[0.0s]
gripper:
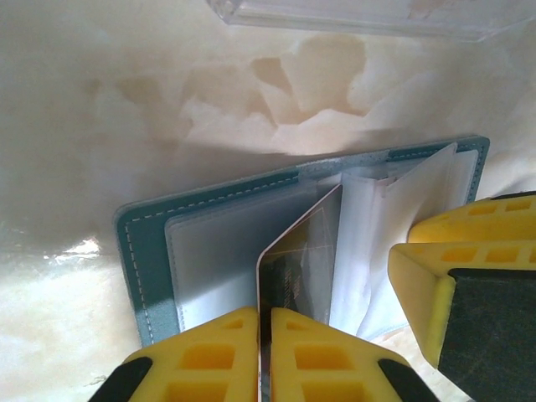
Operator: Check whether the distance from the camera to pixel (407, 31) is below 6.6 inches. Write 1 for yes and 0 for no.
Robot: 1
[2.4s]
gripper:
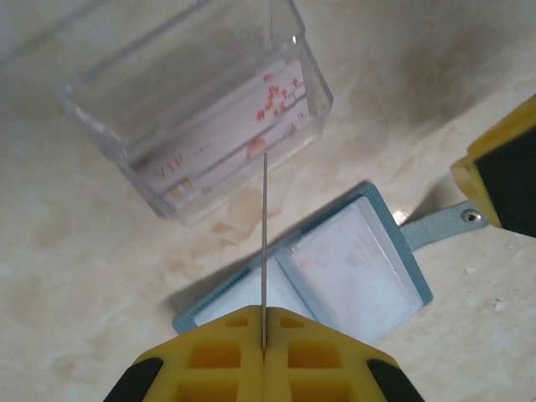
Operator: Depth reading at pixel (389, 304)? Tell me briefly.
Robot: Roughly 9.0 inches.
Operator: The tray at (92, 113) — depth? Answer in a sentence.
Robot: Its depth is about 7.3 inches.
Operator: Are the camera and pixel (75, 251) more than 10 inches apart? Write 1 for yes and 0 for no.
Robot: 0
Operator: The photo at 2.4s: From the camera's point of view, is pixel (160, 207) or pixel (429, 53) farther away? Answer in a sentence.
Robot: Pixel (429, 53) is more distant.
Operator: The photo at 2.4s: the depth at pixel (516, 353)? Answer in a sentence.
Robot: The camera is 10.6 inches from pixel (516, 353).
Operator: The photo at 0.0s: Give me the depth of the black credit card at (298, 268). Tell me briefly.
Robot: Close to 4.2 inches.
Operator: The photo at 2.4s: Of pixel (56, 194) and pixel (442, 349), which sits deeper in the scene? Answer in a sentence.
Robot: Pixel (442, 349) is further.
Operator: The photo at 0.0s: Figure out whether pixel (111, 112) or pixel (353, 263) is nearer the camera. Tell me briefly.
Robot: Pixel (111, 112), by the look of it.
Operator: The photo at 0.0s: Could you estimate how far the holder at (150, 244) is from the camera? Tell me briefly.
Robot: Looks like 3.9 inches.
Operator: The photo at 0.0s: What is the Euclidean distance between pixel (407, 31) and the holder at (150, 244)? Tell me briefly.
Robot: Looks like 4.3 inches.
